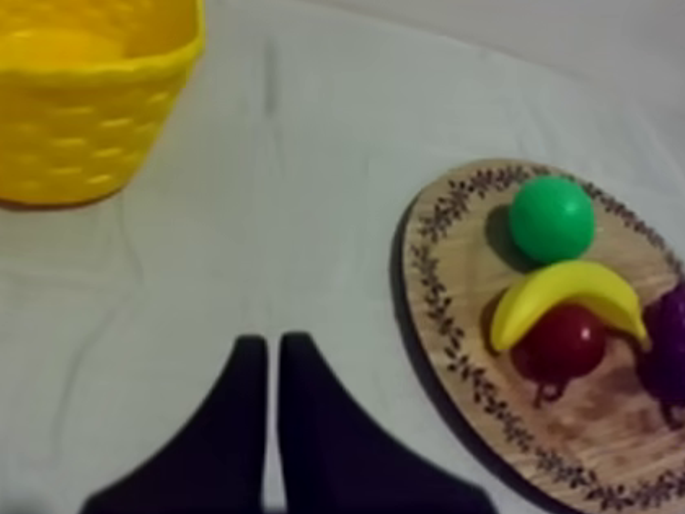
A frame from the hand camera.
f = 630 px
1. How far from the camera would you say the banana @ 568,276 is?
42.4 centimeters
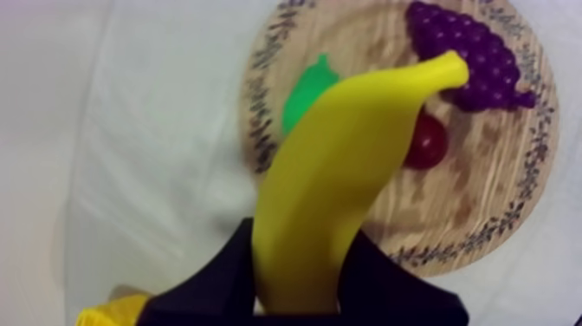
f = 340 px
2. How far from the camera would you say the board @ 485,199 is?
29.4 centimeters
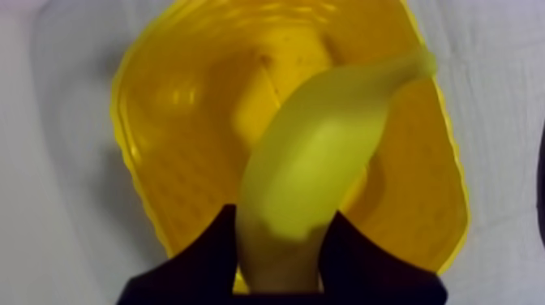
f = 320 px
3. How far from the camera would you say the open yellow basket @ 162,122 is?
22.7 centimeters
